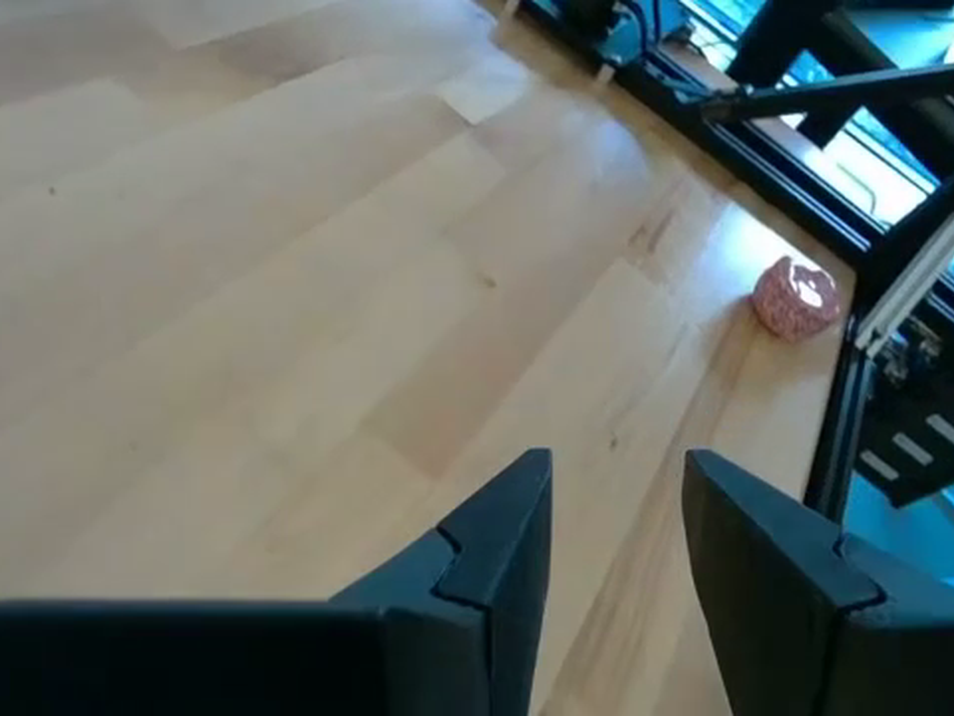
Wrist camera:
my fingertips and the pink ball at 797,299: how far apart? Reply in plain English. The straight-line distance between the gripper tips and the pink ball at 797,299 is 15.9 in.
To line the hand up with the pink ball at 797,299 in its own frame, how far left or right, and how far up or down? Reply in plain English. To center the pink ball at 797,299 on the tool axis, the gripper moves 6.5 in to the right and 2.4 in down.
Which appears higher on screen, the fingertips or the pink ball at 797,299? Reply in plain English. In the image, the pink ball at 797,299 appears higher than the fingertips.
